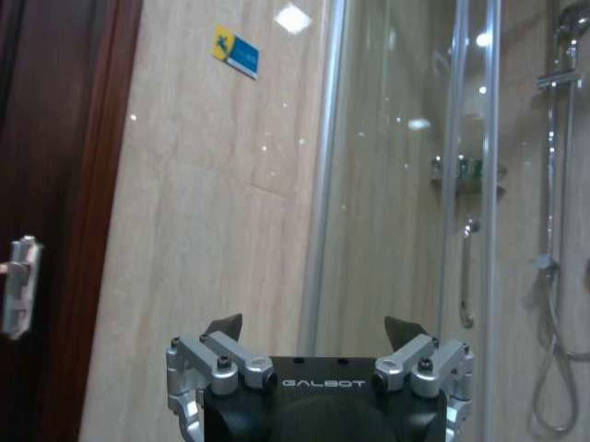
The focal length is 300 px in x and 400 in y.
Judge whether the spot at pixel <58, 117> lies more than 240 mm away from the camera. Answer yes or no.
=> yes
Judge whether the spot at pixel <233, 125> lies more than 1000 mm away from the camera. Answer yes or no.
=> no
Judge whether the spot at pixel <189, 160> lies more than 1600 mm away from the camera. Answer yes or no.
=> no
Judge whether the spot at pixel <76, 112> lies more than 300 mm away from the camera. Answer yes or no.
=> yes
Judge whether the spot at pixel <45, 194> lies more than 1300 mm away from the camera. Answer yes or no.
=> no
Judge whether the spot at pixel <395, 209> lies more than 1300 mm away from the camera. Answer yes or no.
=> no
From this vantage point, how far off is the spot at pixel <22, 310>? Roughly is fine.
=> 549 mm
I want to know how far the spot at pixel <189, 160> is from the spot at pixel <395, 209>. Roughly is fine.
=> 471 mm
